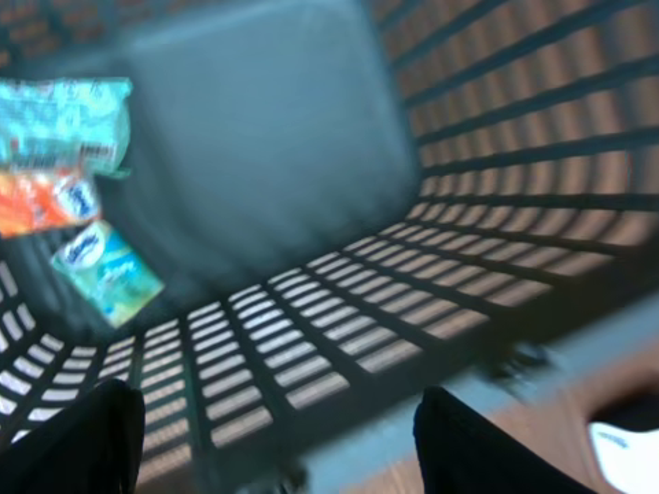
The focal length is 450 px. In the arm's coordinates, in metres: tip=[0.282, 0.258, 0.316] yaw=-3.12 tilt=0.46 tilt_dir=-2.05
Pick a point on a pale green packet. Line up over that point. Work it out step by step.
Pale green packet: pixel (98, 261)
Spot straight below the gripper: (194, 268)
Gap right in the image: about -0.074 m
Gap up in the image: about 0.010 m
Image right, in the arm's axes = (cos(yaw), sin(yaw)) = (cos(-3.12), sin(-3.12)) = (-1.000, -0.022)
Image up, in the arm's axes = (-sin(yaw), cos(yaw)) = (0.022, -1.000)
Move = gap right * image right + gap up * image up = -0.074 * (-1.000, -0.022) + 0.010 * (0.022, -1.000) = (0.074, -0.008) m
Goal = tip + move = (0.282, 0.258) + (0.074, -0.008) = (0.356, 0.250) m
Length of the move = sqrt(0.074^2 + (-0.008)^2) = 0.074 m
Lined up to begin with (within 0.02 m)? 0.074 >= 0.02, so no
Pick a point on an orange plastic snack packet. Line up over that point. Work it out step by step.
Orange plastic snack packet: pixel (33, 199)
Spot straight below the gripper: (194, 268)
Gap right in the image: about -0.115 m
Gap up in the image: about 0.055 m
Image right, in the arm's axes = (cos(yaw), sin(yaw)) = (cos(-3.12), sin(-3.12)) = (-1.000, -0.022)
Image up, in the arm's axes = (-sin(yaw), cos(yaw)) = (0.022, -1.000)
Move = gap right * image right + gap up * image up = -0.115 * (-1.000, -0.022) + 0.055 * (0.022, -1.000) = (0.116, -0.052) m
Goal = tip + move = (0.282, 0.258) + (0.116, -0.052) = (0.398, 0.206) m
Length of the move = sqrt(0.116^2 + (-0.052)^2) = 0.127 m
Lined up to begin with (within 0.02 m)? 0.127 >= 0.02, so no
